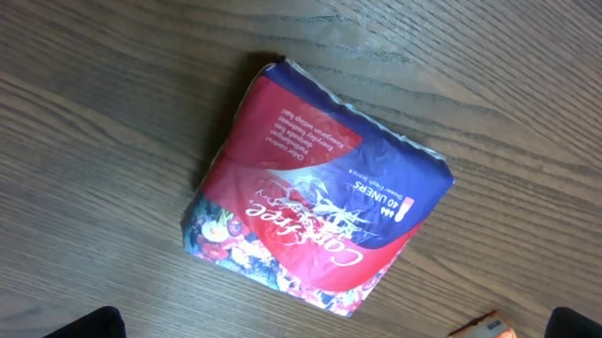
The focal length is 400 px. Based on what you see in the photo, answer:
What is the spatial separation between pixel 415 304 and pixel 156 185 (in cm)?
23.1

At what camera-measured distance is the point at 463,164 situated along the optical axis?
29.4cm

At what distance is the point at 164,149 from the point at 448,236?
224 millimetres

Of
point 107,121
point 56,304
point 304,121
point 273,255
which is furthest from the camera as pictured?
point 56,304

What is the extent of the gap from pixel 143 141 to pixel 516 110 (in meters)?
0.26

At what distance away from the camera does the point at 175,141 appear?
0.27m

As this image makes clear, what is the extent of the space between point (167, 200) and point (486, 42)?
24.4 cm

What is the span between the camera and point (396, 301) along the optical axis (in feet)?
1.09

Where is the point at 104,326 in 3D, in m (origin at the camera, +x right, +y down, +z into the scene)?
(-0.040, 0.032, 0.083)

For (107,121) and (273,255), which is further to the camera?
(107,121)

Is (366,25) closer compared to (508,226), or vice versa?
(366,25)

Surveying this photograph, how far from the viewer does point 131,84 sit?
258mm

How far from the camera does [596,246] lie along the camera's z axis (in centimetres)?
33.0

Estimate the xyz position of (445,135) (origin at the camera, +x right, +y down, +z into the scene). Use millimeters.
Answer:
(105, -24, 284)

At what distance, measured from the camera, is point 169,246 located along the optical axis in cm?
29.9

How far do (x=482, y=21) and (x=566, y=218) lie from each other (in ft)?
0.60

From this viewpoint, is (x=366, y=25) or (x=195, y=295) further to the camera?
(x=195, y=295)

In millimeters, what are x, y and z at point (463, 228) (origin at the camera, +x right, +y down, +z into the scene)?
(131, 48, 313)

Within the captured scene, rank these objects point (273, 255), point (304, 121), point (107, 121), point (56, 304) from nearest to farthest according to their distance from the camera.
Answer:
point (304, 121), point (273, 255), point (107, 121), point (56, 304)

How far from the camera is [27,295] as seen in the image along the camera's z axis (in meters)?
0.30

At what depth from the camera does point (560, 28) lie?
0.26 metres

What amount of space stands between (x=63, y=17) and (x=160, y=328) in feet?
0.76

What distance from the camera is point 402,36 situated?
0.850 ft
